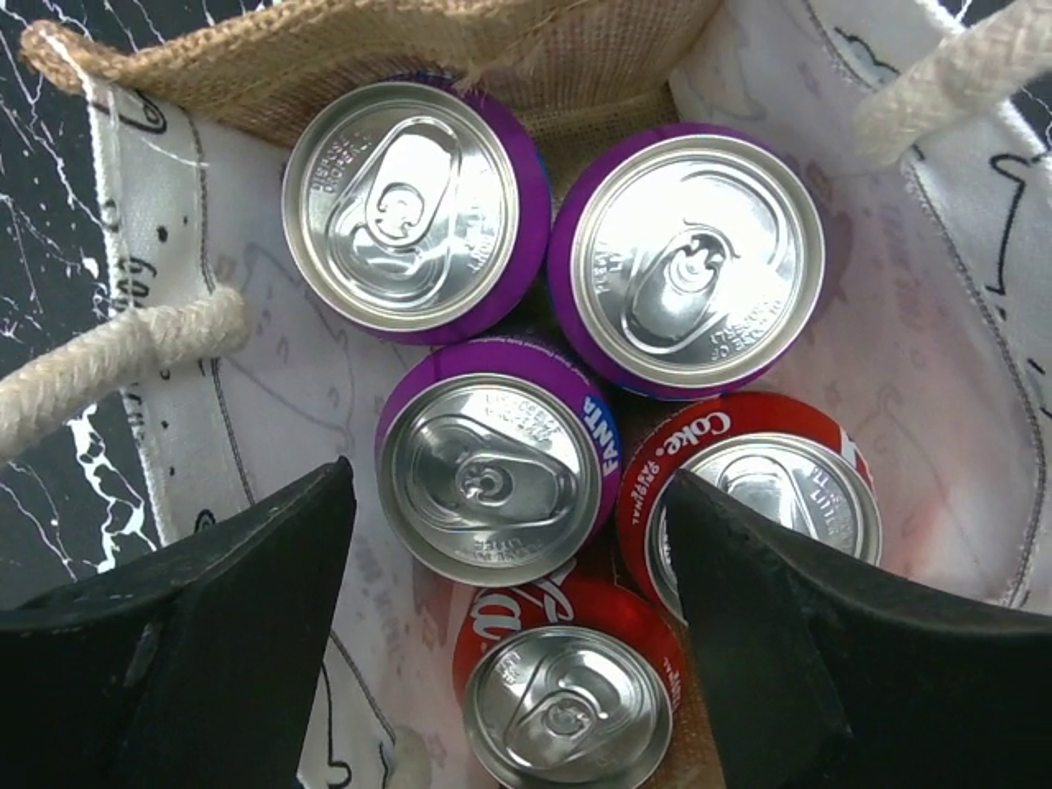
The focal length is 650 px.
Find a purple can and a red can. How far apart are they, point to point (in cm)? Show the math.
Purple can: pixel (687, 247), depth ≈ 13.7 cm
Red can: pixel (765, 447), depth ≈ 14.6 cm
Offset across the image ≈ 4.8 cm
Depth offset = 14.6 − 13.7 = 0.9 cm
Total distance = √(offset across the image² + depth offset²) = √(4.8² + 0.9²) = 4.9 cm
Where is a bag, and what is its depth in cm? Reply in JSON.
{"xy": [926, 349], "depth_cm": 14.8}
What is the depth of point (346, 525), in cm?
14.4
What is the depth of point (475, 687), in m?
0.164
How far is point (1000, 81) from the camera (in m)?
0.088
